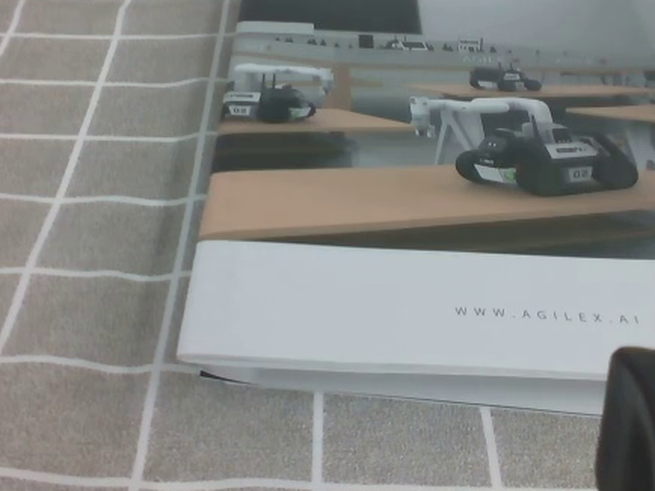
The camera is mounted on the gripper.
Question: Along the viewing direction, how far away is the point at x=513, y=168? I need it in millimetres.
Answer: 299 millimetres

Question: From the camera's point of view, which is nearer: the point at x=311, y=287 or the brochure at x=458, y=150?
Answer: The point at x=311, y=287

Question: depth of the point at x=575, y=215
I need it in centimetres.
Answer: 28.5 centimetres

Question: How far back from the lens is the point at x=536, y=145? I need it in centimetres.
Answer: 30.6 centimetres

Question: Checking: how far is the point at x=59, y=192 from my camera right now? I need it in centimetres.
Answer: 33.8 centimetres

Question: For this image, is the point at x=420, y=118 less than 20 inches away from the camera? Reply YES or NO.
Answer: YES

